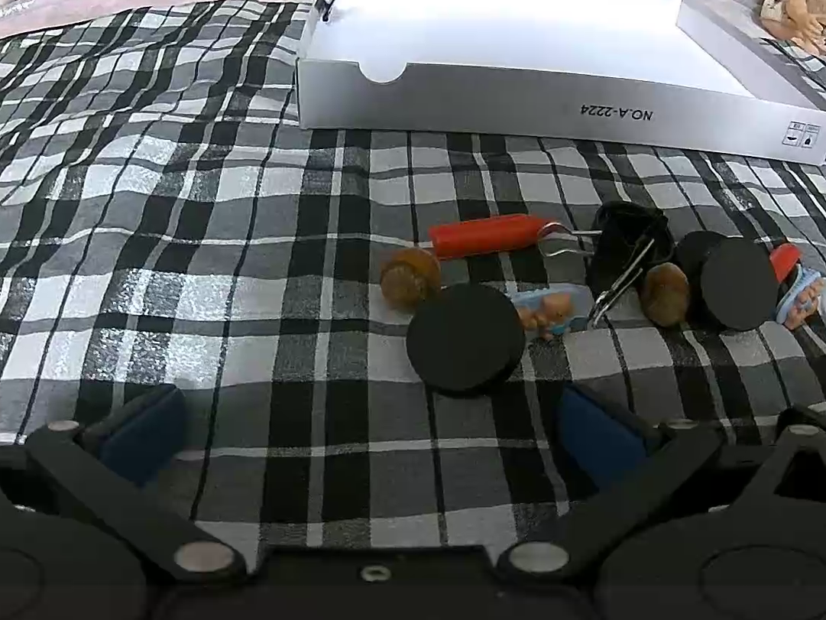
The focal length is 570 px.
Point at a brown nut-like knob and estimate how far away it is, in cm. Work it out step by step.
Pixel: (411, 275)
Edges: (384, 299), (433, 256)
Size in pixels = √((433 - 384)² + (299 - 256)²) = 65 px
Real size ≈ 2.1 cm
Depth = focal length × real size / size in pixels = 570 × 2.1 / 65 = 18.4 cm
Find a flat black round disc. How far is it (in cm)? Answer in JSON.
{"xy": [467, 336], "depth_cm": 15.2}
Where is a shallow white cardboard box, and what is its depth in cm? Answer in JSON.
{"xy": [562, 109], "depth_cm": 24.5}
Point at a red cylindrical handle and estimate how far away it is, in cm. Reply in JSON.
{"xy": [484, 235], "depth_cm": 19.8}
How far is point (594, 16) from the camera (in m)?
0.402
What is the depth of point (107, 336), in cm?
16.6
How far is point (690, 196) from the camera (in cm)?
22.6
